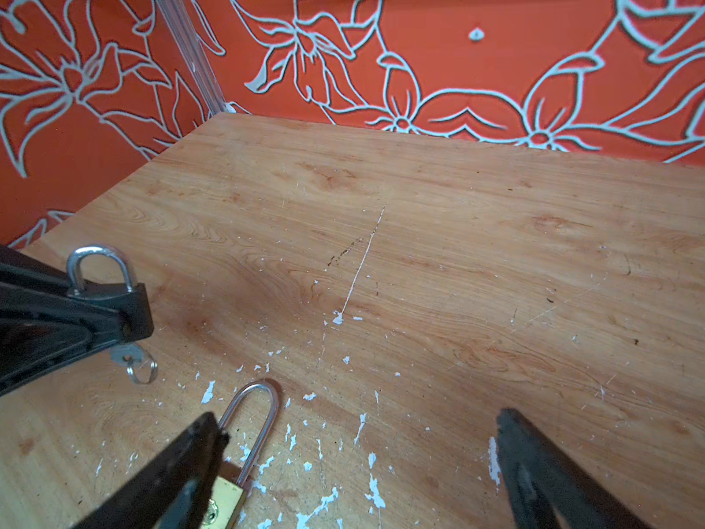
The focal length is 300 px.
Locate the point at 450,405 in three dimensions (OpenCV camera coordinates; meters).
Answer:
(0.082, 0.110, 0.250)

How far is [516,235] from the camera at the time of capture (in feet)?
1.135

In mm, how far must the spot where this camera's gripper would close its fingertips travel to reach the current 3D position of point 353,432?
175

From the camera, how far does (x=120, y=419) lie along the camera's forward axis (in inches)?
11.56

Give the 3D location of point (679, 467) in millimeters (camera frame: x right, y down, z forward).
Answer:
(223, 129, 201)

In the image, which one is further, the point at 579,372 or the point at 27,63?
the point at 27,63

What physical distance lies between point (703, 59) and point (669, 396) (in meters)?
0.359

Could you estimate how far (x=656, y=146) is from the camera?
389mm

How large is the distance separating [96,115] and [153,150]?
0.114 meters

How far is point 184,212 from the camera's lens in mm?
492

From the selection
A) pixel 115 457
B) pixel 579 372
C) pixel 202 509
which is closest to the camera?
pixel 202 509

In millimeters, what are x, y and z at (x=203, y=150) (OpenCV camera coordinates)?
(-312, -226, 625)

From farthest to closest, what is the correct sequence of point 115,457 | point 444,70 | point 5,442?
point 444,70, point 5,442, point 115,457

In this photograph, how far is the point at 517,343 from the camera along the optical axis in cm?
27.0

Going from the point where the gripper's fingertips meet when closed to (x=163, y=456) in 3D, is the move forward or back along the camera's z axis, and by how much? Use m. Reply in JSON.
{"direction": "back", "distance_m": 0.020}

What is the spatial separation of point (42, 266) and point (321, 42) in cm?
54.1

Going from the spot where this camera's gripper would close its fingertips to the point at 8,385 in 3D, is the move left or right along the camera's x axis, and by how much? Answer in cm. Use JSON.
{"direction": "left", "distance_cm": 16.0}

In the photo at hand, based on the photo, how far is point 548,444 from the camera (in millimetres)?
76

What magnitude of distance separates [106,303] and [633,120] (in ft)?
1.926

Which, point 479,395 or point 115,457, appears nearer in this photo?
point 479,395

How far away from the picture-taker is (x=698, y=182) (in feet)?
1.137

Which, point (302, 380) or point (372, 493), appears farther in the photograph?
point (302, 380)

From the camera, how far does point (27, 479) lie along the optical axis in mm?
273

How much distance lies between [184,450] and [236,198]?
464mm

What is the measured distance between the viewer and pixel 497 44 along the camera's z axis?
0.403 metres

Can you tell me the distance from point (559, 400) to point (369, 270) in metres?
0.209

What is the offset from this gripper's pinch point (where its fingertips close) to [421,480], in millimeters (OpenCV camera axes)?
(50, 101, 127)
